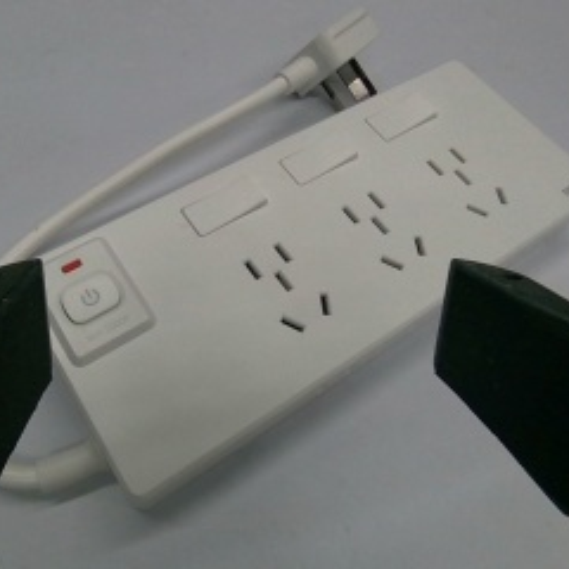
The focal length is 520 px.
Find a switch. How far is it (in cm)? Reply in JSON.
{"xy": [91, 299], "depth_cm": 16.5}
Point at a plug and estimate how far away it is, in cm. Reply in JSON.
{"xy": [337, 55], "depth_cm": 21.7}
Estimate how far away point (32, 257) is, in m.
0.200
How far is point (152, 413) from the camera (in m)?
0.152
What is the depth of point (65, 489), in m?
0.165
